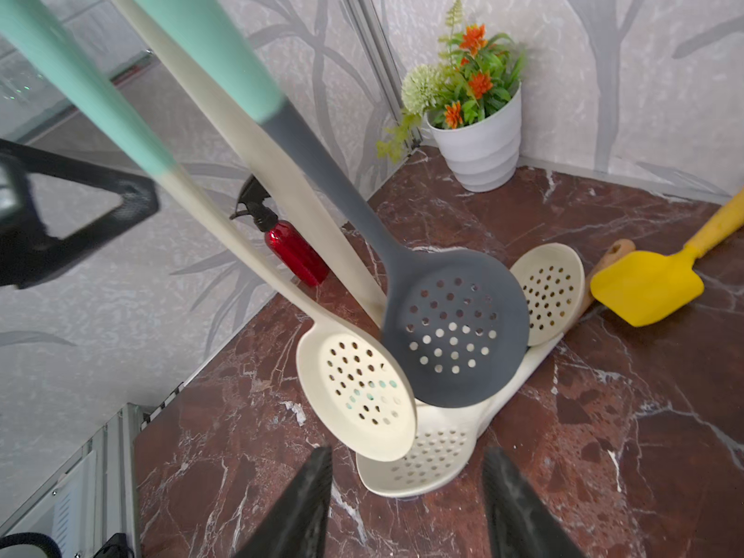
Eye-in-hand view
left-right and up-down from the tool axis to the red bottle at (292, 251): Left 17.4 centimetres, then down 8.9 centimetres
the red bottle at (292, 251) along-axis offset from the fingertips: 38.3 centimetres
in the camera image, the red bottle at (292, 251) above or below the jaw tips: Above
